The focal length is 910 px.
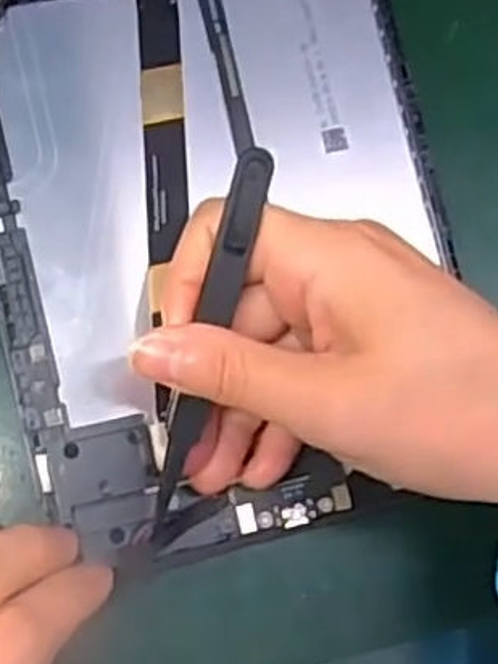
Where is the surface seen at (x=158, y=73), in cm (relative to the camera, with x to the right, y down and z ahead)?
(-3.0, -8.5, 30.4)

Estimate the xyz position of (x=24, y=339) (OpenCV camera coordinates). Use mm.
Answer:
(-70, 2, 279)

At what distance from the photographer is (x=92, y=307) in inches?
11.20

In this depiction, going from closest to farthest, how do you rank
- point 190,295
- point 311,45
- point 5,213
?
1. point 190,295
2. point 5,213
3. point 311,45

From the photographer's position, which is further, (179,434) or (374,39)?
(374,39)

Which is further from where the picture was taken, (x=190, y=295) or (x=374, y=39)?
(x=374, y=39)

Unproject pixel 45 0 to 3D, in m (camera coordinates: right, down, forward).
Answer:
(-0.067, -0.108, 0.300)

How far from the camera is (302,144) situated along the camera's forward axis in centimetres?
31.1

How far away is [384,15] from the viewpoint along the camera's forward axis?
325 millimetres

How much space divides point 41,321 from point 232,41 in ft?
0.375

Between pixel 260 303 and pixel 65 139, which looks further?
pixel 65 139

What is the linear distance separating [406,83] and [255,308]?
11.2 cm

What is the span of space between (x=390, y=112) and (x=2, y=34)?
131 mm

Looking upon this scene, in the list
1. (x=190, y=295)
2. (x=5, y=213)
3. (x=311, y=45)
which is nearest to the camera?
(x=190, y=295)

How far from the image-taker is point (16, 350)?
0.279 metres

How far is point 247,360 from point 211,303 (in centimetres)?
2.3

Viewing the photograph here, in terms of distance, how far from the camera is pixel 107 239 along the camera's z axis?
0.290m

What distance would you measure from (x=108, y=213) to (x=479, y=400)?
5.15 inches

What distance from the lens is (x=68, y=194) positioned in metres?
0.290

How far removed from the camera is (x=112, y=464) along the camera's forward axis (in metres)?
0.277

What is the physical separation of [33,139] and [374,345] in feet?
0.441

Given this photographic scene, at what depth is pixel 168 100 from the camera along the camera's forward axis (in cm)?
30.3

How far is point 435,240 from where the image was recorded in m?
0.314
